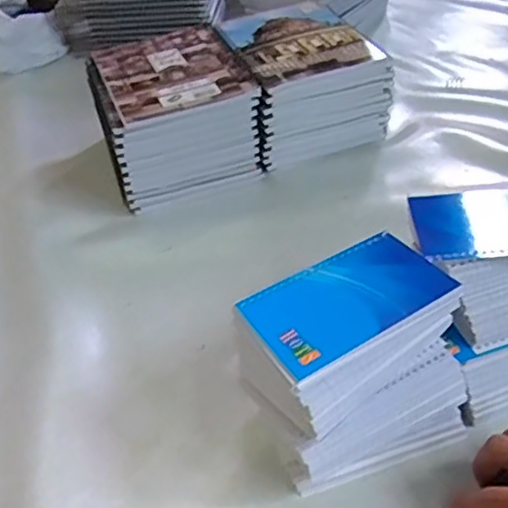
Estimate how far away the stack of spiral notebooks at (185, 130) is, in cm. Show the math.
Endpoints: (159, 35), (204, 188)
Physical size ~ 19.0 cm
Size in the image = sqrt((204 - 159)**2 + (188 - 35)**2) = 159 px
Focal length ~ 620 px
Depth = focal length * physical size / size in the image = 620 * 19.0 / 159 = 74.1 cm
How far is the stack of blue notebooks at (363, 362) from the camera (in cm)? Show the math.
Endpoints: (244, 387), (459, 283)
Physical size ~ 16.8 cm
Size in the image = sqrt((459 - 244)**2 + (387 - 283)**2) = 239 px
Depth = focal length * physical size / size in the image = 620 * 16.8 / 239 = 43.6 cm
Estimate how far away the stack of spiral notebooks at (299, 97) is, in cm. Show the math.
Endpoints: (257, 102), (392, 64)
Physical size ~ 17.6 cm
Size in the image = sqrt((392 - 257)**2 + (102 - 64)**2) = 140 px
Depth = focal length * physical size / size in the image = 620 * 17.6 / 140 = 77.9 cm
